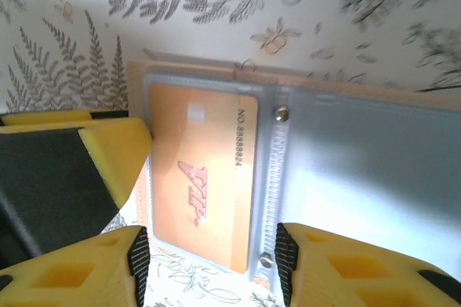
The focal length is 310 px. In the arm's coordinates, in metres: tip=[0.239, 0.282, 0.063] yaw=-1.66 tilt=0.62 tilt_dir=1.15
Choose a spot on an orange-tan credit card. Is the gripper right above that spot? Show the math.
Orange-tan credit card: at (202, 184)
Spot straight below the gripper: (271, 182)
Offset right in the picture: about -0.033 m
Offset up in the picture: about -0.007 m
Picture right, in the arm's axes = (cos(yaw), sin(yaw)) = (cos(-1.66), sin(-1.66)) = (-0.089, -0.996)
Picture up, in the arm's axes = (-sin(yaw), cos(yaw)) = (0.996, -0.089)
Move = offset right * picture right + offset up * picture up = -0.033 * (-0.089, -0.996) + (-0.007) * (0.996, -0.089) = (-0.004, 0.033) m
New position = tip + move = (0.239, 0.282) + (-0.004, 0.033) = (0.235, 0.315) m
Distance to move = sqrt((-0.004)^2 + 0.033^2) = 0.033 m
Lined up (within 0.02 m)? 0.033 >= 0.02, so no
